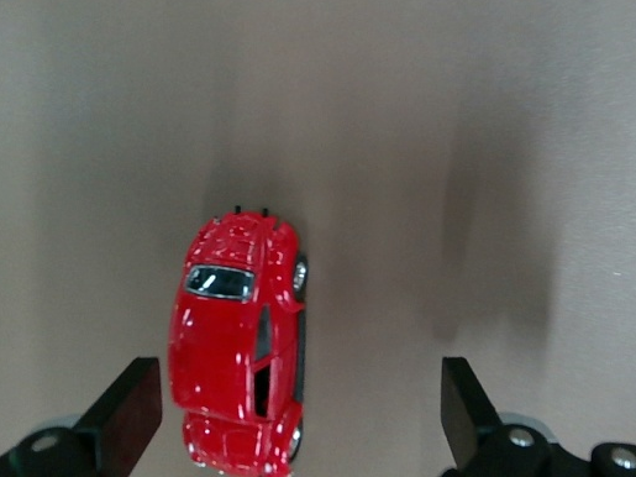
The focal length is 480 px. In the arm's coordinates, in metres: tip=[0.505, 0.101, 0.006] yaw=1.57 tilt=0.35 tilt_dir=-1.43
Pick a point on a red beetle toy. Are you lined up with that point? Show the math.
Red beetle toy: pixel (237, 347)
Spot straight below the gripper: (302, 366)
Gap right in the image ≈ -0.012 m
Gap up in the image ≈ 0.015 m
Image right, in the arm's axes = (cos(yaw), sin(yaw)) = (cos(1.57), sin(1.57)) = (0.001, 1.000)
Image up, in the arm's axes = (-sin(yaw), cos(yaw)) = (-1.000, 0.001)
Move = gap right × image right + gap up × image up = -0.012 × (0.001, 1.000) + 0.015 × (-1.000, 0.001) = (-0.015, -0.012) m
New position = tip + move = (0.505, 0.101) + (-0.015, -0.012) = (0.490, 0.089) m
Distance to move = √((-0.015)² + (-0.012)²) = 0.019 m
Lined up (within 0.02 m)? 0.019 < 0.02, so yes
